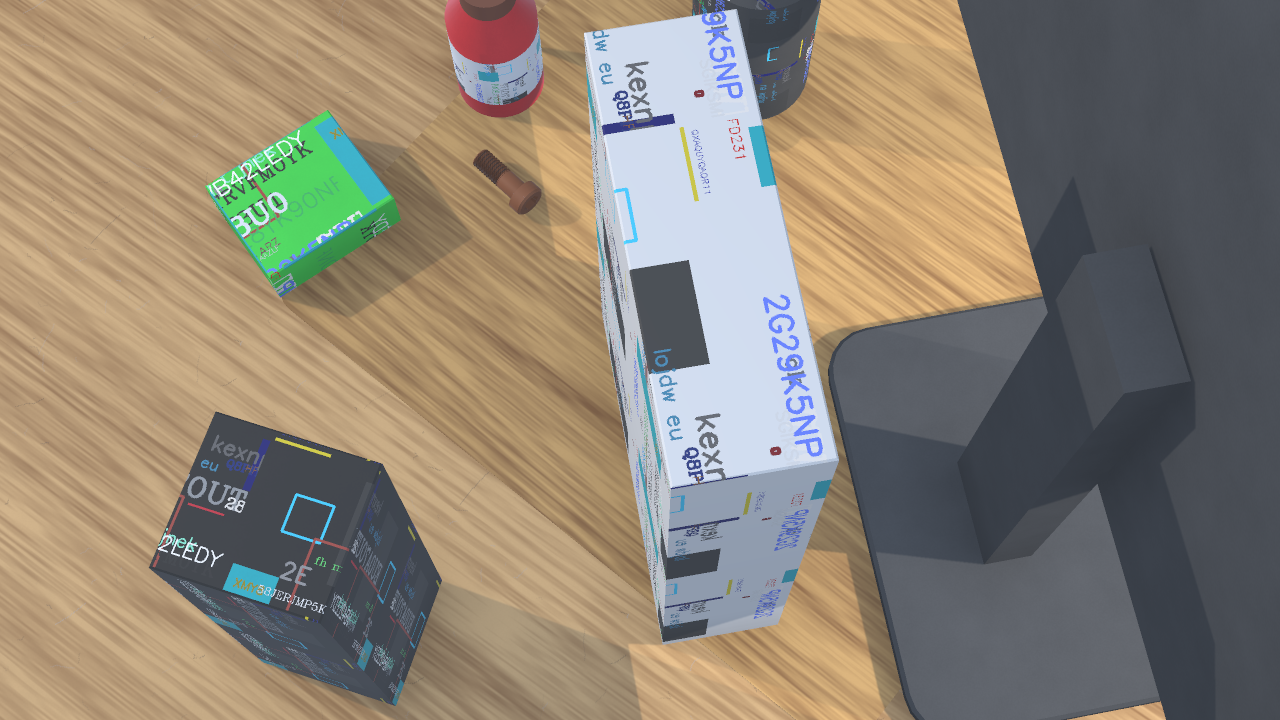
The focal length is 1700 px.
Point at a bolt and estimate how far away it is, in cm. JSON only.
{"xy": [508, 182], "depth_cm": 93.6}
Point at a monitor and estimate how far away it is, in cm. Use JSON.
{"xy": [1094, 386], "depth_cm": 64.5}
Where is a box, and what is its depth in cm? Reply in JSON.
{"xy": [704, 324], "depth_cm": 60.8}
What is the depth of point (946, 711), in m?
0.842
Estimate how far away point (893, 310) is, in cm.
92.5
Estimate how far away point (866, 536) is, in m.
0.877
